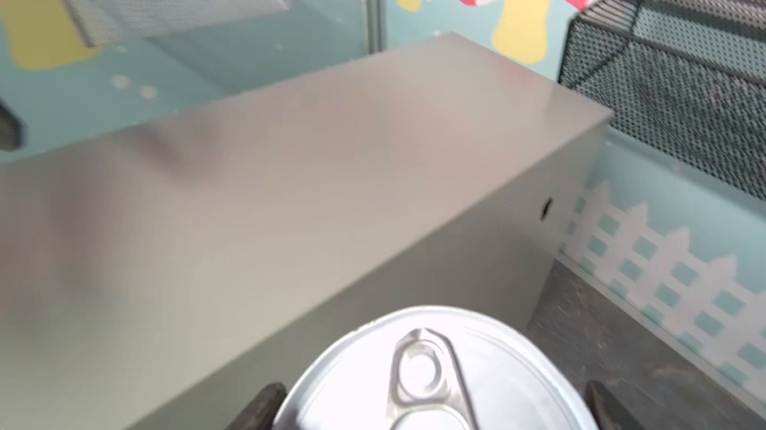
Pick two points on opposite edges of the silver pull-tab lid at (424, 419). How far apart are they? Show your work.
Physical size ≈ 1.9 cm
Endpoints: (386, 416), (476, 425)
Size in the image = √((476 − 386)² + (425 − 416)²) = 90 px
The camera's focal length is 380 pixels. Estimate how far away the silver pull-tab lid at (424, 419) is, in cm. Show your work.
Depth = focal length × physical size ÷ size in the image = 380 × 1.9 ÷ 90 = 8.0 cm
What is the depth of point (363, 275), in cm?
19.5
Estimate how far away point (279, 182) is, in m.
0.242
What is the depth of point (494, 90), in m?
0.342
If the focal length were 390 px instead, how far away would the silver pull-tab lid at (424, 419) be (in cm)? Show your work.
Depth = focal length × physical size ÷ size in the image = 390 × 1.9 ÷ 90 = 8.2 cm
